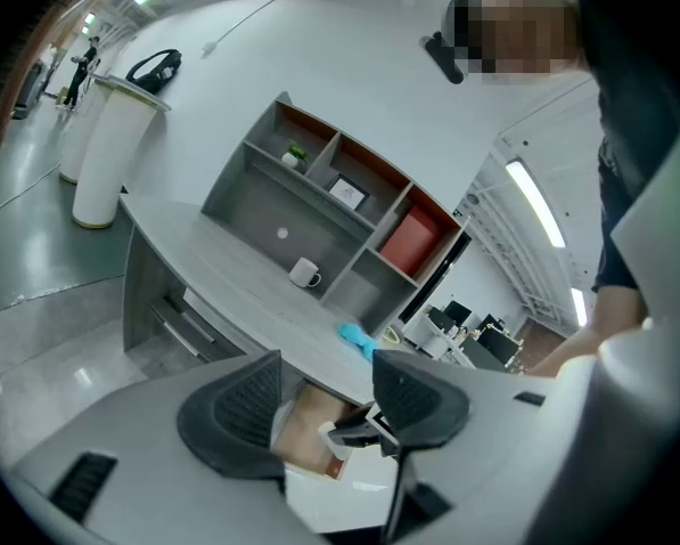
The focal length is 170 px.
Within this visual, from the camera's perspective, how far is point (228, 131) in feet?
2.053

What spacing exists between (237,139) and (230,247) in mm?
609

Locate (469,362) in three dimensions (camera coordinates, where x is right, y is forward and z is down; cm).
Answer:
(171.0, 182.8, 118.4)

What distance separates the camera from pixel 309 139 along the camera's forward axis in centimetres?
62.1

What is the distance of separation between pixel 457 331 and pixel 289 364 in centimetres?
312.8

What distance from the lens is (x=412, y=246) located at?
67.8 cm

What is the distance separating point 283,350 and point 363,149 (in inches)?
26.62

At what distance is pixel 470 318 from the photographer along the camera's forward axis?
3.560 metres

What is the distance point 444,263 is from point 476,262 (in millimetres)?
802

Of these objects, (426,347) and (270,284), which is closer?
(270,284)

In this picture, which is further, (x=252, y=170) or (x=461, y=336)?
(x=461, y=336)

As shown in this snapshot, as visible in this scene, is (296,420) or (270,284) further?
(270,284)

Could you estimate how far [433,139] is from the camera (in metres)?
0.613

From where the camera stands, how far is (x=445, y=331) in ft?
8.586

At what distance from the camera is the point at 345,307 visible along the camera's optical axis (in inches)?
30.33

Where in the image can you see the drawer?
(305, 432)

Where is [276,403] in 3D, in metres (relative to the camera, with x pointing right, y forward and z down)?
(-0.036, 0.082, 0.076)

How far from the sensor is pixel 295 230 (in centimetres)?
71.5
